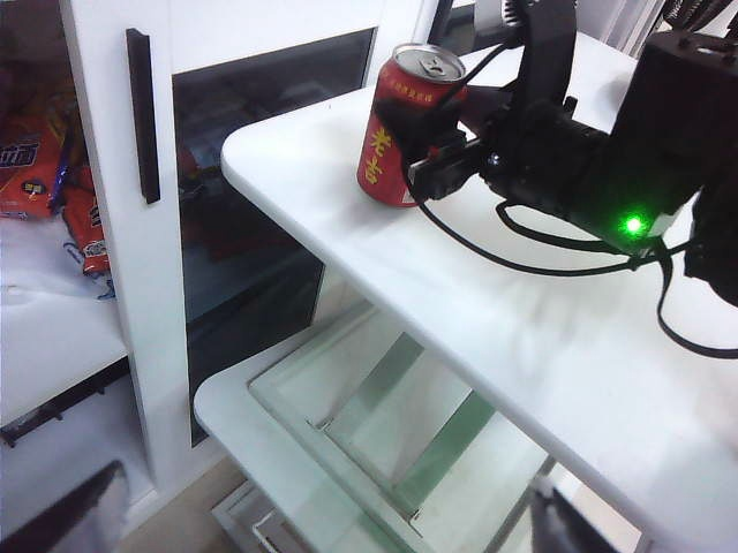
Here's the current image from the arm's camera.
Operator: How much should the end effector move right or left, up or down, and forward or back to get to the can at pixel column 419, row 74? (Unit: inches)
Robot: That's 1.3 inches right, 1.1 inches up and 12.1 inches forward.
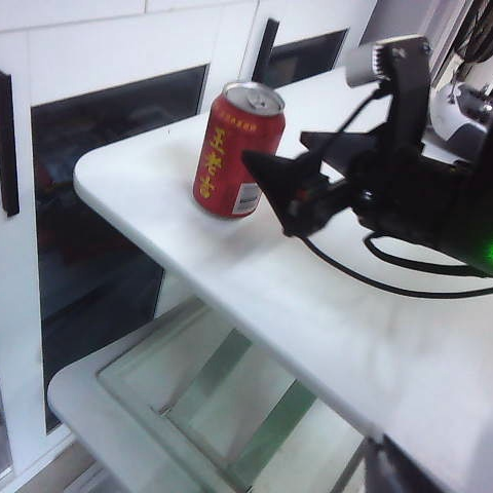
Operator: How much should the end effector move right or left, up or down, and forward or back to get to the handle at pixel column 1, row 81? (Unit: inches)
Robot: That's 6.9 inches left, 0.5 inches up and 12.9 inches forward.
